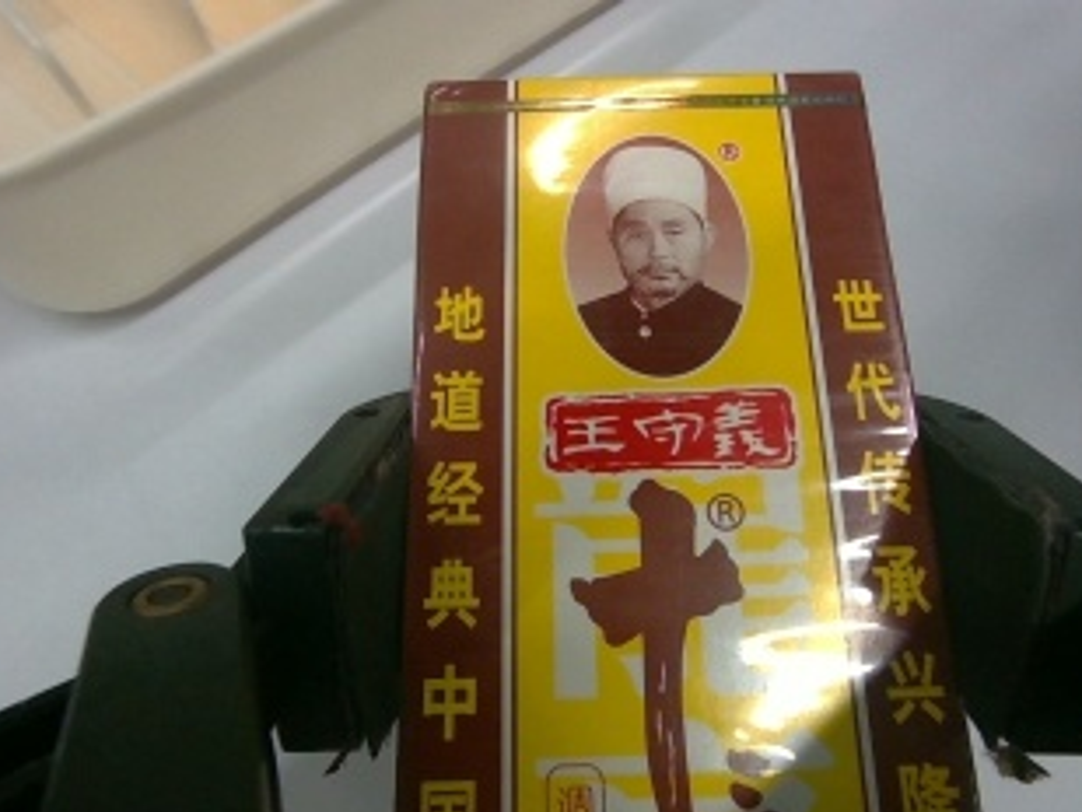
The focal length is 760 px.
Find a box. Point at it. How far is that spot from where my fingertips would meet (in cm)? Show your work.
Where the fingertips would meet: at (657, 464), depth ≈ 11.2 cm
Box: at (677, 673), depth ≈ 6.8 cm
Ahead = object depth − fingertip depth = 6.8 − 11.2 = -4.4 cm
Right of the fingertips ≈ -0.2 cm
Down from the fingertips ≈ 1.6 cm
Distance = √(ahead² + right² + down²) = √((-4.4)² + (-0.2)² + 1.6²) = 4.7 cm
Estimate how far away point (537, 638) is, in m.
0.068
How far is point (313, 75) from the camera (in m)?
0.159
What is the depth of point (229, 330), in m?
0.172
